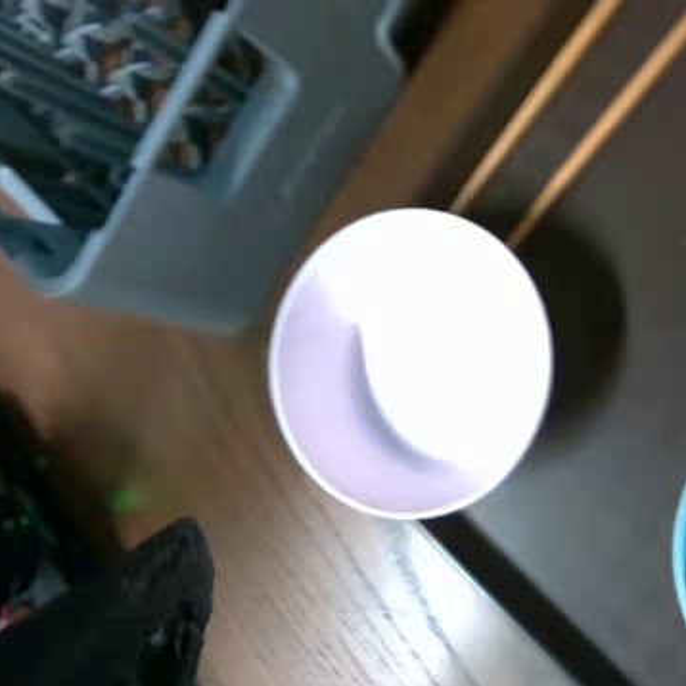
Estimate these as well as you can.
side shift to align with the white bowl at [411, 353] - left: 13 mm
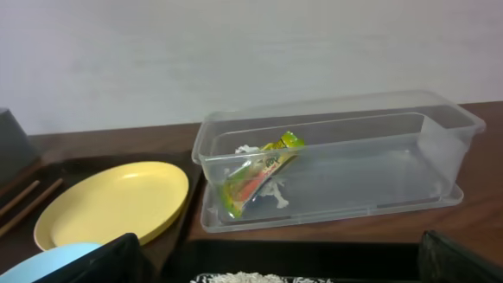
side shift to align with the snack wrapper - left: 36 mm
